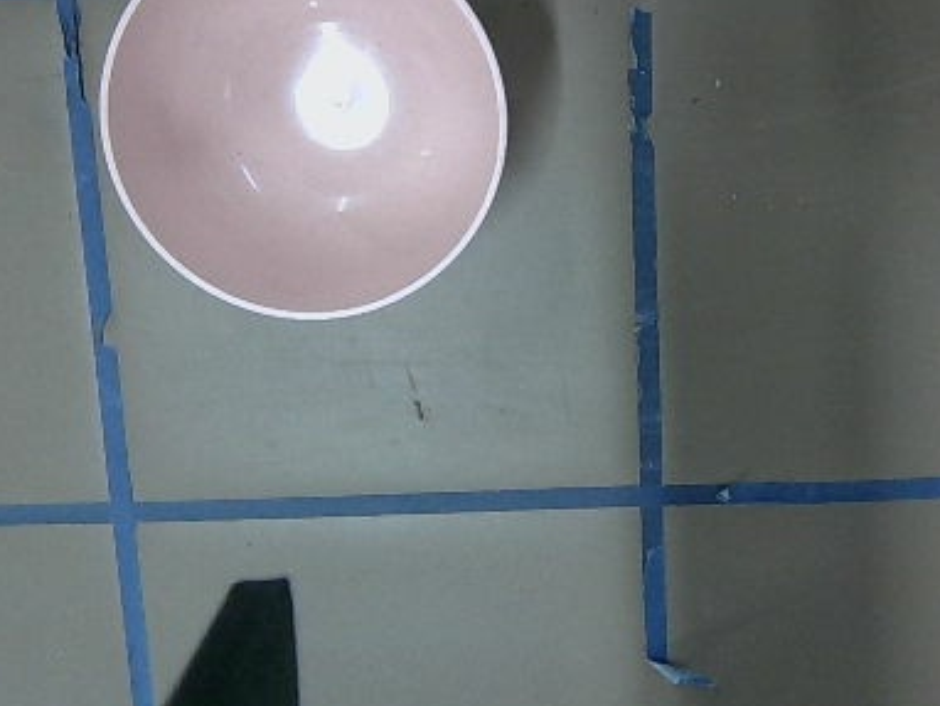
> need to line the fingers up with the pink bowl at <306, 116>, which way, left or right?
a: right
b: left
b
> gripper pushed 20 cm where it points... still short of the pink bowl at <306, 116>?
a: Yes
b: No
a
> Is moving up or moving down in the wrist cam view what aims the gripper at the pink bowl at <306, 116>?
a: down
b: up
b
